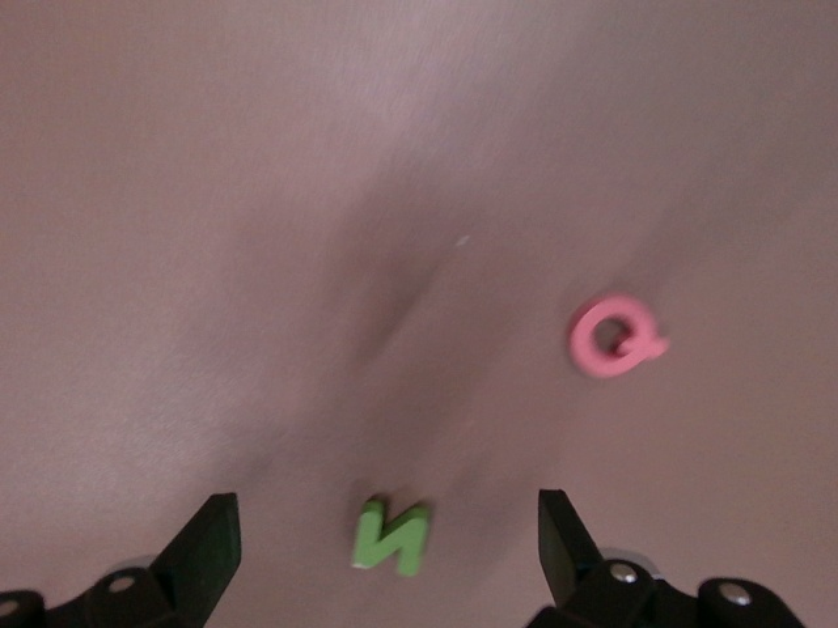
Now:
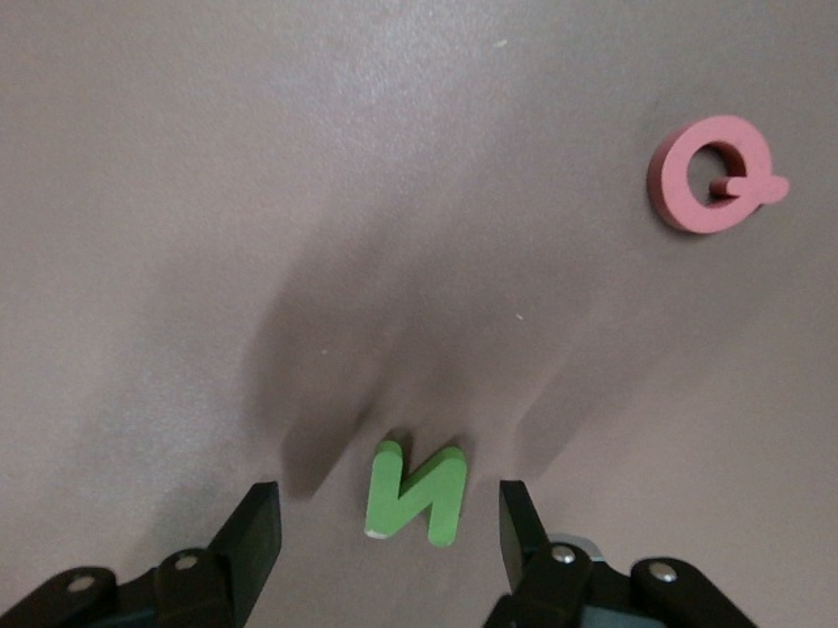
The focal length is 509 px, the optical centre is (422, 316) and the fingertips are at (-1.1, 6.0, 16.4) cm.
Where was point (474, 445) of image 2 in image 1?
[434, 508]
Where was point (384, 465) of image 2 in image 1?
[369, 520]
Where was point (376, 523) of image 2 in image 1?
[361, 558]
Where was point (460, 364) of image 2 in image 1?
[426, 451]
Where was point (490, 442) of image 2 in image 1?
[446, 506]
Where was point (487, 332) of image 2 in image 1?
[448, 431]
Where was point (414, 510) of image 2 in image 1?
[389, 551]
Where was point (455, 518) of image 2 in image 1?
[417, 559]
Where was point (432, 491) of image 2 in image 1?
[402, 538]
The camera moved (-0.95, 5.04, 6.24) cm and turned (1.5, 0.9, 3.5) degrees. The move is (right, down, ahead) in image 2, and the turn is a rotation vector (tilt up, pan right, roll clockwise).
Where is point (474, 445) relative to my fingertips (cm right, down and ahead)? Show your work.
Match in image 1: (434, 508)
Lens distortion: small
With the camera's turn undone = (434, 508) rotated by (-1.5, -0.9, -3.5) degrees = (438, 522)
Disparity in y = 522 − 445 = 77 px
Pixels from centre = 522 − 316 = 206 px
Depth = (focal length × move down − pixels from centre × move ahead) / disparity = (509 × 5.04 − 206 × 6.24) / 77 = (2565.36 − 1285.44) / 77 = 1279.92 / 77 = 16.6 cm
Right of the camera = (x − centre x) × depth / focal length = (474 − 422) × 16.6 / 509 = 1.7 cm
Down from the camera = (y − centre y) × depth / focal length = (445 − 316) × 16.6 / 509 = 4.2 cm
Offset = (right, down, depth) − fingertips = (1.7, 4.2, 16.6) − (-1.1, 6.0, 16.4) = (2.8, -1.8, 0.2) cm
Between the fingers? maybe
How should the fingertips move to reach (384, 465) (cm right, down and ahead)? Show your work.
Match in image 1: (369, 520)
Lens distortion: small
With the camera's turn undone = (369, 520) rotated by (-1.5, -0.9, -3.5) degrees = (373, 539)
Disparity in y = 539 − 465 = 74 px
Pixels from centre = 539 − 316 = 223 px
Depth = (focal length × move down − pixels from centre × move ahead) / disparity = (509 × 5.04 − 223 × 6.24) / 74 = (2565.36 − 1391.52) / 74 = 1173.84 / 74 = 15.9 cm
Right of the camera = (x − centre x) × depth / focal length = (384 − 422) × 15.9 / 509 = -1.2 cm
Down from the camera = (y − centre y) × depth / focal length = (465 − 316) × 15.9 / 509 = 4.7 cm
Offset = (right, down, depth) − fingertips = (-1.2, 4.7, 15.9) − (-1.1, 6.0, 16.4) = (-0.1, -1.3, -0.5) cm
Between the fingers? maybe
